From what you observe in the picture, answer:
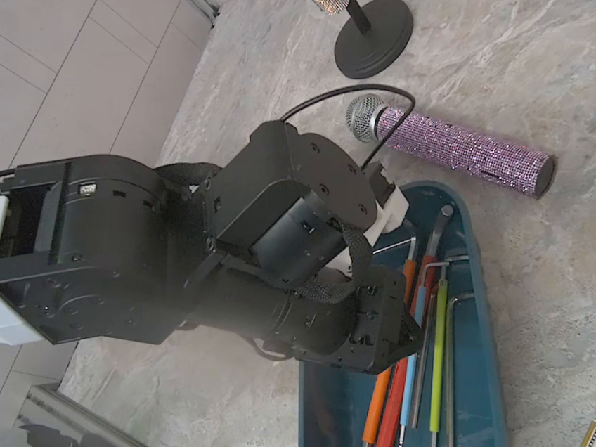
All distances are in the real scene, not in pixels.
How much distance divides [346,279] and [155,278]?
0.433 ft

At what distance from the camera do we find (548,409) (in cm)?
34.3

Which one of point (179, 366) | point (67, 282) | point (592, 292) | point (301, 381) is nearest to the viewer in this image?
point (67, 282)

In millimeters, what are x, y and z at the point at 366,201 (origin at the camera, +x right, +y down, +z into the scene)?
(42, -12, 276)

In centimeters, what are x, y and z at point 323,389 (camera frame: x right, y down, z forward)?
(2.7, 14.5, 43.9)

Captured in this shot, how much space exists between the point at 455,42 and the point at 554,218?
0.259 metres

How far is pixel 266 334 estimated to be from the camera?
12.13 inches

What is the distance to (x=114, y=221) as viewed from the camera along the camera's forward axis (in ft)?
0.773

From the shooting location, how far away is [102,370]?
2.479ft

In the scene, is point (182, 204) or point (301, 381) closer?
point (182, 204)

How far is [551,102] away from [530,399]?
26.6 centimetres

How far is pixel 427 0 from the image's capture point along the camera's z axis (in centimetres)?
61.6

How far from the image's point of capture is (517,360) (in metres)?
0.373

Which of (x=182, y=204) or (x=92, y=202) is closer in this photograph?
(x=92, y=202)

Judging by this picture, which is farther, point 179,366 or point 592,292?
point 179,366

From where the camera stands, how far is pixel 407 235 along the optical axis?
47.2 centimetres

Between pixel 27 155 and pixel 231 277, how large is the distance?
678 millimetres

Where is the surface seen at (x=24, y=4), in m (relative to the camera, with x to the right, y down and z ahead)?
(-0.417, -0.318, 0.807)

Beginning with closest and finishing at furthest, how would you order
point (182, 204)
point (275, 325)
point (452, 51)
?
point (182, 204)
point (275, 325)
point (452, 51)

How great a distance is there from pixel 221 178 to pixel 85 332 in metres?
0.096

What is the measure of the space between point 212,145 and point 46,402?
0.453m

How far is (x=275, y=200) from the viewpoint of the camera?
0.800 feet

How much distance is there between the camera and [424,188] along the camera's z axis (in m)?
0.424
